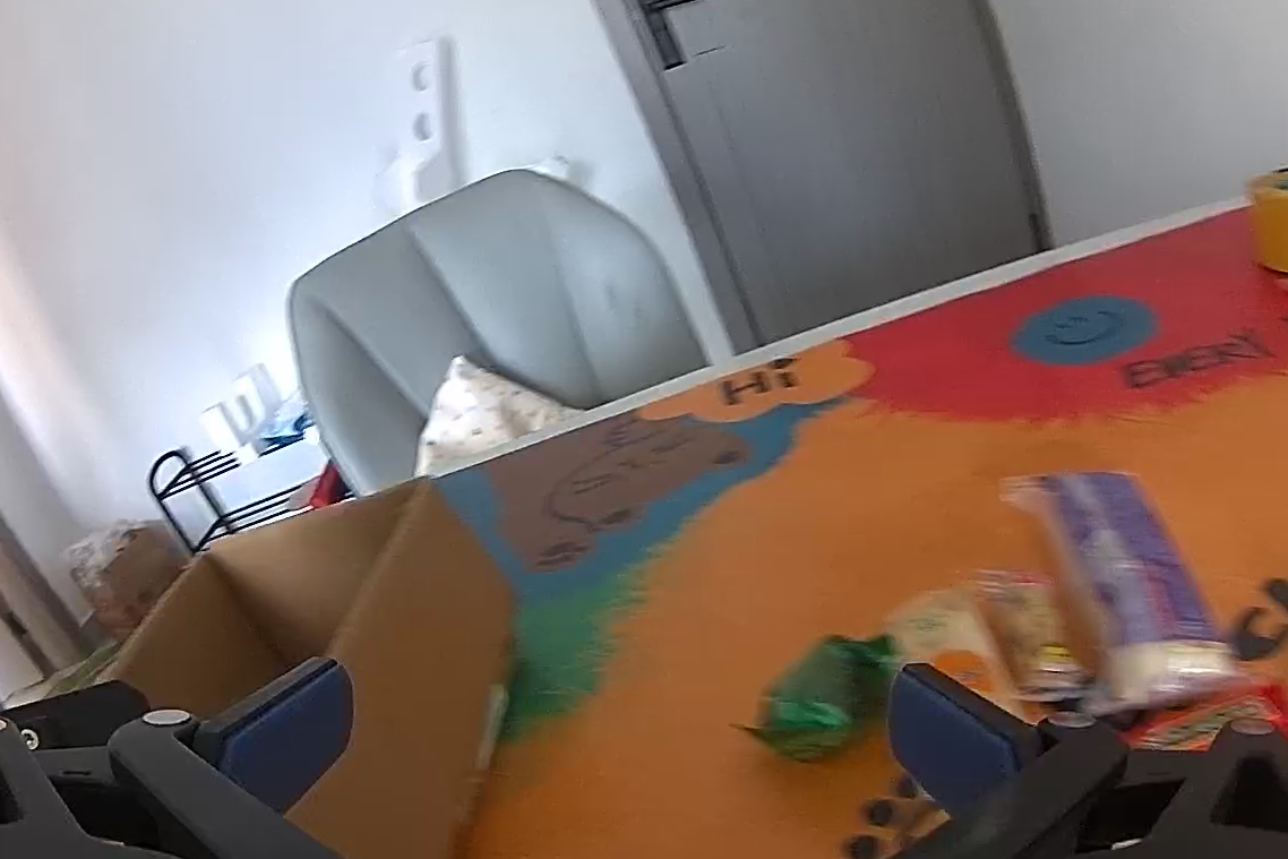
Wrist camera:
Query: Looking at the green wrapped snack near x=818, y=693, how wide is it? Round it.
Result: About 6 centimetres.
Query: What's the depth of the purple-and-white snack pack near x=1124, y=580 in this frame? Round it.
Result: 25 centimetres from the camera.
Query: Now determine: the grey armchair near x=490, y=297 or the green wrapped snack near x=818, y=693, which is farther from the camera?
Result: The grey armchair sits farther back.
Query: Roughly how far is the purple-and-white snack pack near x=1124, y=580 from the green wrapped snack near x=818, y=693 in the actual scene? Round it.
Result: Looks like 11 centimetres.
